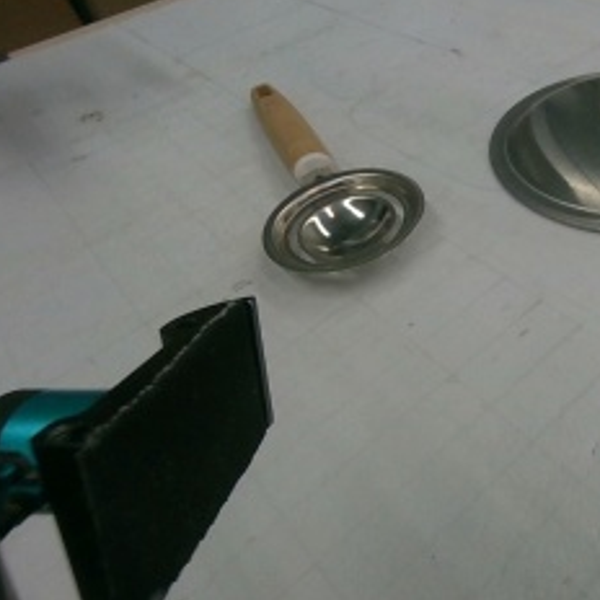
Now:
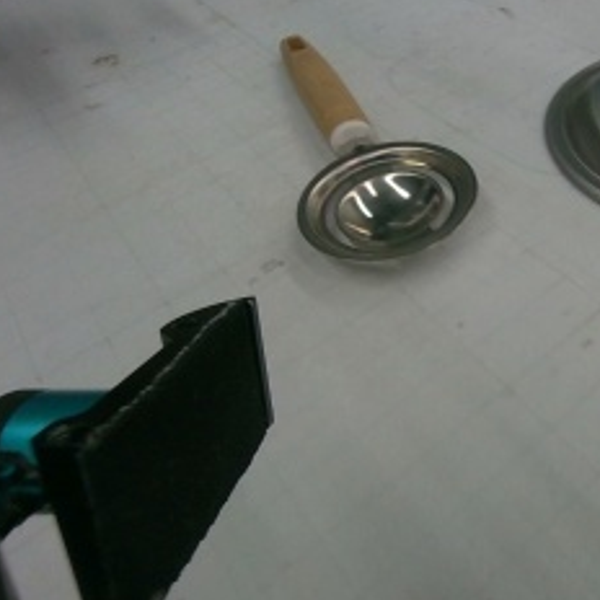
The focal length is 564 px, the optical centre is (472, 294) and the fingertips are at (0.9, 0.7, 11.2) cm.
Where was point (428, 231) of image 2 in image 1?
[380, 244]
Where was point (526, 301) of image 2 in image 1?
[469, 300]
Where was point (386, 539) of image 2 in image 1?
[342, 510]
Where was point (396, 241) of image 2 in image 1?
[352, 255]
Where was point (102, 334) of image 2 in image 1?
[86, 355]
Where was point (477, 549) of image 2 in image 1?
[423, 513]
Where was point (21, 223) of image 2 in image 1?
[13, 263]
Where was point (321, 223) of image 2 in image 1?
[285, 244]
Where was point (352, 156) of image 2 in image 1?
[313, 185]
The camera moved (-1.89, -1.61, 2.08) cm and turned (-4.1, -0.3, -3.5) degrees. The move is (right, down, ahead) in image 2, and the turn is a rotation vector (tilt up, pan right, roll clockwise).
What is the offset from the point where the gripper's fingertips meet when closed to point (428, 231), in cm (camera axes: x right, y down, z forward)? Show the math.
Match in image 1: (380, 244)
Lens distortion: small
Without the rotation = (380, 244) rotated by (4.1, 0.3, 3.5) degrees = (387, 198)
Shift in x = 387 - 428 = -41 px
Pixels from centre = 387 - 472 = -85 px
Depth = (focal length * move right - pixels from centre * move ahead) / shift = (564 * (-1.89) - (-85) * 2.08) / (-41) = (-1065.96 - (-176.8)) / (-41) = -889.16 / (-41) = 21.7 cm
Right of the camera = (x - centre x) * depth / focal length = (428 - 472) * 21.7 / 564 = -1.7 cm
Down from the camera = (y - centre y) * depth / focal length = (231 - 294) * 21.7 / 564 = -2.4 cm
From the fingertips = (right, down, depth) - fingertips = (-1.7, -2.4, 21.7) - (0.9, 0.7, 11.2) = (-2.6, -3.1, 10.5) cm
Is that point where the fingertips would close? no
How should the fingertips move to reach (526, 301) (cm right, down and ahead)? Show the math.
Match in image 1: (469, 300)
Lens distortion: small
Without the rotation = (469, 300) rotated by (4.1, 0.3, 3.5) degrees = (473, 260)
Shift in x = 473 - 526 = -53 px
Pixels from centre = 473 - 472 = 1 px
Depth = (focal length * move right - pixels from centre * move ahead) / shift = (564 * (-1.89) - 1 * 2.08) / (-53) = (-1065.96 - 2.08) / (-53) = -1068.04 / (-53) = 20.2 cm
Right of the camera = (x - centre x) * depth / focal length = (526 - 472) * 20.2 / 564 = 1.9 cm
Down from the camera = (y - centre y) * depth / focal length = (301 - 294) * 20.2 / 564 = 0.3 cm
From the fingertips = (right, down, depth) - fingertips = (1.9, 0.3, 20.2) - (0.9, 0.7, 11.2) = (1.0, -0.4, 9.0) cm
Is that point where the fingertips would close? no
